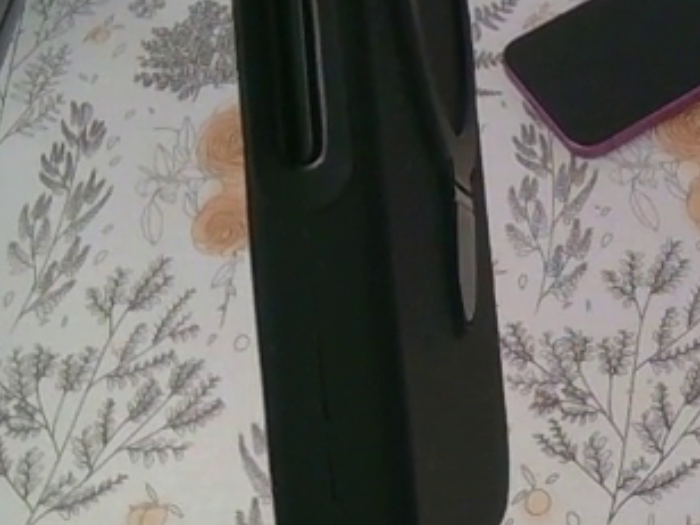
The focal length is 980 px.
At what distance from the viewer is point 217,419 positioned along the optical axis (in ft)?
1.24

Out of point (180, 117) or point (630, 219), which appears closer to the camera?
point (630, 219)

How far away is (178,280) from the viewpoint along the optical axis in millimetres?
413

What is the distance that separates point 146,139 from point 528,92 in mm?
167

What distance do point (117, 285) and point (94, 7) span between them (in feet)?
0.52

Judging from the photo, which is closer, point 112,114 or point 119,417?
point 119,417

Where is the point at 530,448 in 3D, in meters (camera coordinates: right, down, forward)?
(0.064, 0.066, 0.343)

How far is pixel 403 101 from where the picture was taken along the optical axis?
97 millimetres

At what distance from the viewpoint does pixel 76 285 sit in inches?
16.70

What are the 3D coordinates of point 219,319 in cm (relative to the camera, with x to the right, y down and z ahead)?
(-4.7, 2.2, 40.0)

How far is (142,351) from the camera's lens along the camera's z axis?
1.317ft

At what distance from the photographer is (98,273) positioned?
1.391ft

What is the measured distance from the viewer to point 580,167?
0.40 metres

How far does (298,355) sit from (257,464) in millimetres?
288

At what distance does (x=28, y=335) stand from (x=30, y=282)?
24 millimetres

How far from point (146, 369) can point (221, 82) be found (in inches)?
5.41

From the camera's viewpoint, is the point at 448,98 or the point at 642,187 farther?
the point at 642,187

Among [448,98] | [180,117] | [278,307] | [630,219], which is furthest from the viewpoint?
[180,117]

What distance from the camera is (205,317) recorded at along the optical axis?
1.320 ft

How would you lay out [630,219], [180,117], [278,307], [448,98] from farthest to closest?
[180,117] → [630,219] → [448,98] → [278,307]

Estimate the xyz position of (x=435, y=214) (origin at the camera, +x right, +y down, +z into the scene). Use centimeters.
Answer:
(0.9, -0.5, 10.4)

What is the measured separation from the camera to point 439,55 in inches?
4.38

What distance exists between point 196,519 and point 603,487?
141 millimetres
